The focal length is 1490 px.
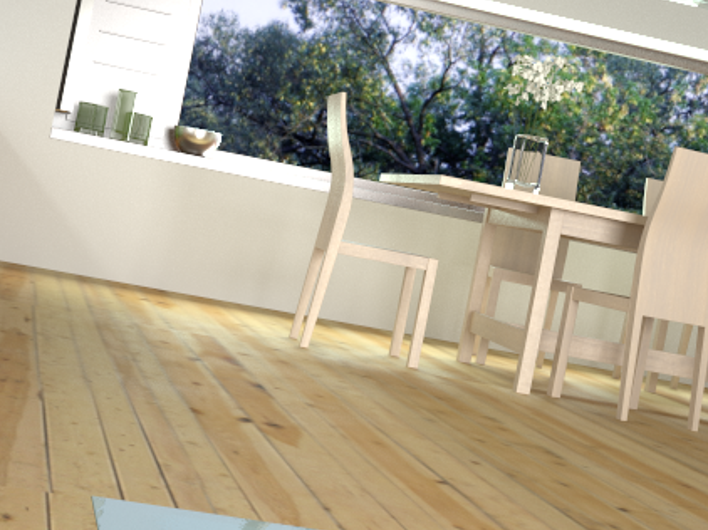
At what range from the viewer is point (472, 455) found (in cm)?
383

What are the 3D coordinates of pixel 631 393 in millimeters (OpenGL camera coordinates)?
(1108, -510, -5998)

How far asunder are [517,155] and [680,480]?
2.26 m

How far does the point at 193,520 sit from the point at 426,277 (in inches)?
138

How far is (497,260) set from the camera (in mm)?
7127

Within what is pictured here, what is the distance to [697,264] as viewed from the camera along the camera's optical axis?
559 centimetres

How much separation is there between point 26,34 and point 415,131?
2.18 metres

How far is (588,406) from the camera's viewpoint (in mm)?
5738

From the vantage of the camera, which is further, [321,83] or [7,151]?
[321,83]

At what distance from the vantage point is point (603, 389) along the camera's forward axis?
6649 mm

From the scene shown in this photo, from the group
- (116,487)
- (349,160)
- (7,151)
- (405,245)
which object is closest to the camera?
(116,487)

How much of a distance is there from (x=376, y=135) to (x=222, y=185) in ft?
3.40

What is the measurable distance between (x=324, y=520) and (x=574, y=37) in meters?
5.98

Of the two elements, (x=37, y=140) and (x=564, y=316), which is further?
(x=37, y=140)

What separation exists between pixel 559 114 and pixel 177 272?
237 cm

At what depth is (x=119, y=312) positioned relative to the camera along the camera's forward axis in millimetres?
5793

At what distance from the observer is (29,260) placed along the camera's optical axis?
7300mm

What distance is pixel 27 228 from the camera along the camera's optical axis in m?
7.28

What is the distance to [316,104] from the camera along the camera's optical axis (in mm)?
7990

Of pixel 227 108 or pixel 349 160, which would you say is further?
pixel 227 108

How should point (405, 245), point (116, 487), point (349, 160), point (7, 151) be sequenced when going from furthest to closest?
point (405, 245) > point (7, 151) > point (349, 160) > point (116, 487)

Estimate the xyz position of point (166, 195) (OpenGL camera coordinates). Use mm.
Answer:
(-938, 350, -7421)

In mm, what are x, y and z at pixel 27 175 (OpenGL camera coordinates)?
(-1605, 442, -7265)
